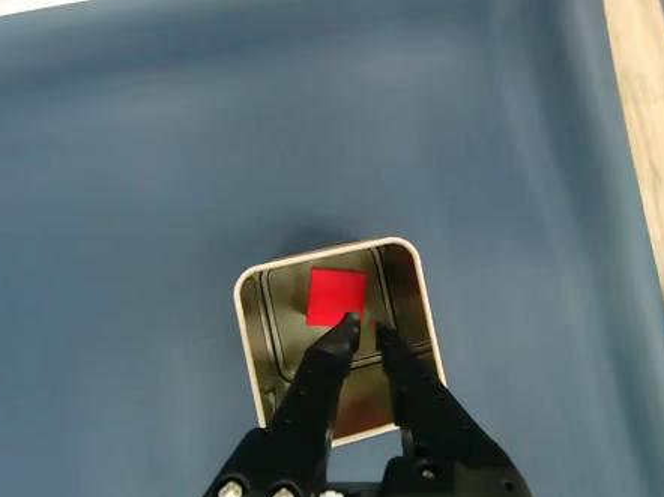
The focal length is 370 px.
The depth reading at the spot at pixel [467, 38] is twenty-four centimetres.
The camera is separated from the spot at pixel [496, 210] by twenty-four centimetres.
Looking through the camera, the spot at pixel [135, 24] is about twenty-one centimetres away.
